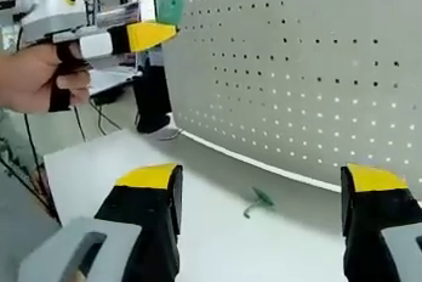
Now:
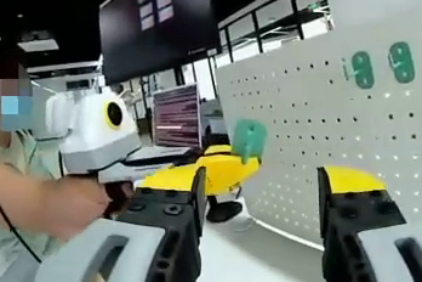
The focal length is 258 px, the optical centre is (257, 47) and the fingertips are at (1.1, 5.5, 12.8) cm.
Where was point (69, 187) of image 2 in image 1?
[26, 54]
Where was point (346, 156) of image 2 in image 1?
[259, 57]
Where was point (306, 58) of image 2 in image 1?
out of view
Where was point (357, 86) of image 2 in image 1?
out of view
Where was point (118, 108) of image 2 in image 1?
out of view
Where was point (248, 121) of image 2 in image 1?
out of view
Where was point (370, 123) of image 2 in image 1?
[281, 25]
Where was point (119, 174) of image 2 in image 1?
[68, 36]
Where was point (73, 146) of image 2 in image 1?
[35, 16]
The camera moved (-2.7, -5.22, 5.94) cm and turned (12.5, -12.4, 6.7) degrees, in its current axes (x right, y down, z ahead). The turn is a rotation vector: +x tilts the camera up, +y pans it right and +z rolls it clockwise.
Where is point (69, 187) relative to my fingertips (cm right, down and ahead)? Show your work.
In image 1: (26, 54)
Lens distortion: too large to triangulate
Depth ≈ 16.2 cm
Right of the camera ≈ -17.2 cm
Down from the camera ≈ 12.8 cm
Offset = (right, down, depth) − fingertips = (-17.2, 12.8, 16.2) − (1.1, 5.5, 12.8) = (-18.3, 7.3, 3.4) cm
Between the fingers? no
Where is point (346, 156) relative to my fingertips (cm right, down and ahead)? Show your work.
In image 1: (259, 57)
Lens distortion: too large to triangulate
Depth ≈ 30.9 cm
Right of the camera ≈ 11.9 cm
Down from the camera ≈ 14.5 cm
Offset = (right, down, depth) − fingertips = (11.9, 14.5, 30.9) − (1.1, 5.5, 12.8) = (10.8, 9.0, 18.1) cm
Between the fingers? no
